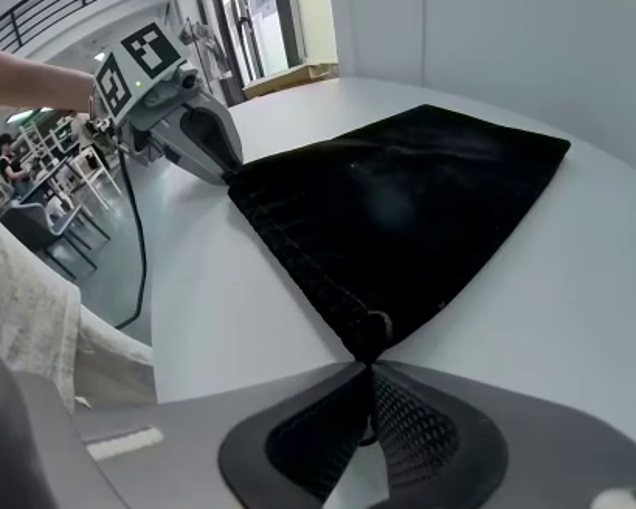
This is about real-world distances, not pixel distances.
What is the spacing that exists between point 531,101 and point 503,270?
1.699 feet

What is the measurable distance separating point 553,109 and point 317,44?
1618 mm

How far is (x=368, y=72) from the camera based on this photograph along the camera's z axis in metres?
0.698

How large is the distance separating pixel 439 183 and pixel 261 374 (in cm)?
19.9

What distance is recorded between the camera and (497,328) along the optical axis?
0.105 meters

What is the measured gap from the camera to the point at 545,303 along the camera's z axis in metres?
0.101

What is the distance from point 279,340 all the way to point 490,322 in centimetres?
12.5

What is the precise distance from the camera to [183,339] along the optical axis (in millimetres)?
154

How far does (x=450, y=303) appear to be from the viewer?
123 millimetres

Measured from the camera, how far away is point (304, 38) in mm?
1359

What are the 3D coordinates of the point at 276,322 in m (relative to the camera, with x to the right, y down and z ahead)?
(-0.026, 0.042, 0.146)

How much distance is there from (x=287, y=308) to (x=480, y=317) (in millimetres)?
119

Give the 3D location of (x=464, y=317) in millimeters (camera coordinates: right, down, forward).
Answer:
(83, 38, 115)

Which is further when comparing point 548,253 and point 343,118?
point 343,118

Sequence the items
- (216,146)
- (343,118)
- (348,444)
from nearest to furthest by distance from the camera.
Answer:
(348,444), (216,146), (343,118)

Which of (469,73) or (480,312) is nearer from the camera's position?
(480,312)

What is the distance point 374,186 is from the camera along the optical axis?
190 mm

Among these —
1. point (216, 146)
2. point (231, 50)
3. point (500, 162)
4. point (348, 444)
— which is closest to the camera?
point (348, 444)

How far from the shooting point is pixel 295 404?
0.259 ft

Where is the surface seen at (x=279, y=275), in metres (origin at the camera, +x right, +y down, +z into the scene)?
(-0.027, 0.015, 0.170)

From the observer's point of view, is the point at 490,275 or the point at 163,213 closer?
the point at 490,275

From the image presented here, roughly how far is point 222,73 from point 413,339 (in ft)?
13.224

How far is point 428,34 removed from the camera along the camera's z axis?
0.432 meters
